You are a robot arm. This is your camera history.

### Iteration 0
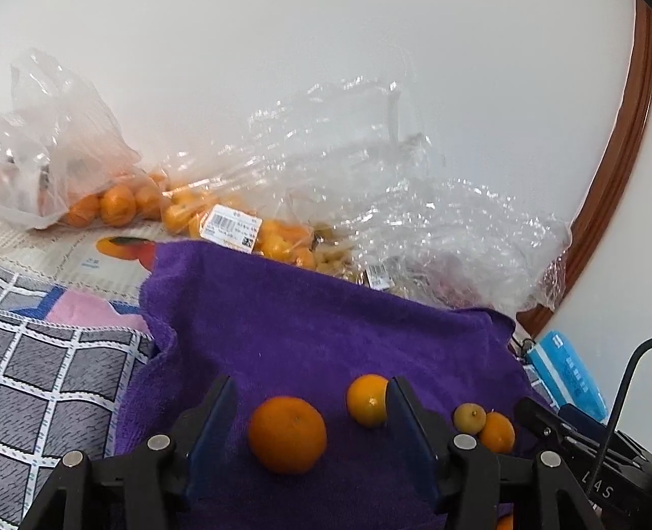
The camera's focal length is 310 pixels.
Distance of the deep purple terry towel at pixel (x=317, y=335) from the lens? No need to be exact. 24 centimetres
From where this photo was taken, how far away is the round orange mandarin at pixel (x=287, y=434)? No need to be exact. 13 centimetres

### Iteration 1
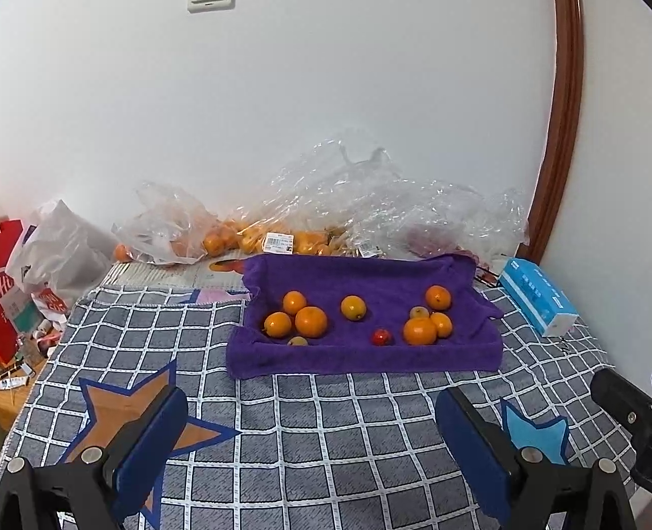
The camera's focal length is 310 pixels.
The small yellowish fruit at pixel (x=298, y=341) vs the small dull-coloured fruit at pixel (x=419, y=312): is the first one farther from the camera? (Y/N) N
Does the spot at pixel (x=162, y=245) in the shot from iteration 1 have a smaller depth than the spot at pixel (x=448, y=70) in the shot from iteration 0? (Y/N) N
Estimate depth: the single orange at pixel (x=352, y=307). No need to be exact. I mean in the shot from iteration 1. 41 centimetres
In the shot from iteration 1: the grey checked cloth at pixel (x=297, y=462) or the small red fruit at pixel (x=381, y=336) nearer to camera the grey checked cloth
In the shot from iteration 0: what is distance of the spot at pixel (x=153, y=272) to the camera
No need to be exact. 18 centimetres
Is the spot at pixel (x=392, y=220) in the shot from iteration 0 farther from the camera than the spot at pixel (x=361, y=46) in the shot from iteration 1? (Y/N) N
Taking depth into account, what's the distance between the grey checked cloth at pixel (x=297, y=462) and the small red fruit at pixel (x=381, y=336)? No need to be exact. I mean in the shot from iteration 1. 19 centimetres
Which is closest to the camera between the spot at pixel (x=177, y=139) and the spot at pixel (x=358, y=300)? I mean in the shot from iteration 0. the spot at pixel (x=358, y=300)
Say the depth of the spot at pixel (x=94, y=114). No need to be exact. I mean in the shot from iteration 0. 18 centimetres
